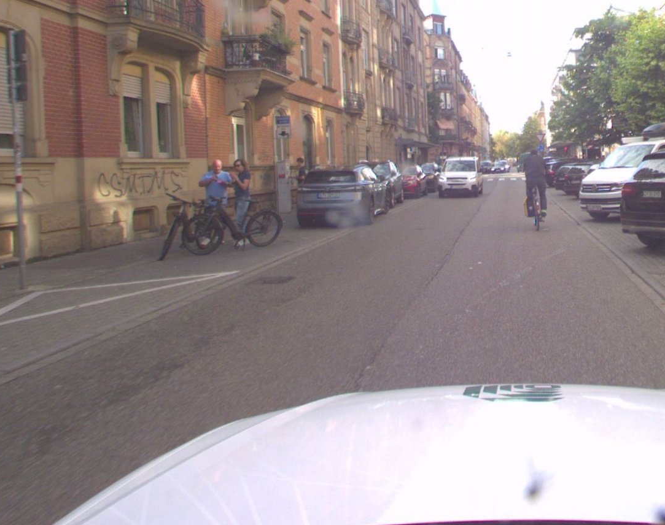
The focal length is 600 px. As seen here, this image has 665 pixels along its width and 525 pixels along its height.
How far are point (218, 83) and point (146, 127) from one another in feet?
11.1

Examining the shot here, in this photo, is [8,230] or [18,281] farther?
[8,230]

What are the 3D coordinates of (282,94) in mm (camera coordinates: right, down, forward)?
(-1442, -5213, 19318)

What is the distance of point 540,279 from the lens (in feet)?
23.8

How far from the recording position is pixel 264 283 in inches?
338

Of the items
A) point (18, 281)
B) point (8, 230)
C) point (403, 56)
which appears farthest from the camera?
point (403, 56)

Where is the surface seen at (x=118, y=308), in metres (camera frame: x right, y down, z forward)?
(-2.16, 0.43, 7.56)

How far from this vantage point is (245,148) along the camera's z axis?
1965 centimetres

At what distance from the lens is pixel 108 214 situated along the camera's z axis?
13.2m

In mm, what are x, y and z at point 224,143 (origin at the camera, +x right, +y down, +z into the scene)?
(-2814, -3315, 17787)

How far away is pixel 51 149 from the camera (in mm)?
12178

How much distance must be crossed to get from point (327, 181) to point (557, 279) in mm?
8493

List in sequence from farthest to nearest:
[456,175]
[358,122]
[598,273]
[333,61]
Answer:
[358,122], [333,61], [456,175], [598,273]

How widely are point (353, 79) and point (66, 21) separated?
20.6 metres

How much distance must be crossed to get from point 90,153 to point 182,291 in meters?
5.83

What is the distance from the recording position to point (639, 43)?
2655 centimetres

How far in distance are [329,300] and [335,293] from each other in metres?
0.32

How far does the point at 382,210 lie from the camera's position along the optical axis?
57.8 feet

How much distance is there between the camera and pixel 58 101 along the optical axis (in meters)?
12.2

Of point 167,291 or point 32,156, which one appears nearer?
point 167,291

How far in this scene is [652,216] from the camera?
26.2ft

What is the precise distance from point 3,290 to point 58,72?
495 centimetres

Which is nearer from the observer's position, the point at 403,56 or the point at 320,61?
the point at 320,61
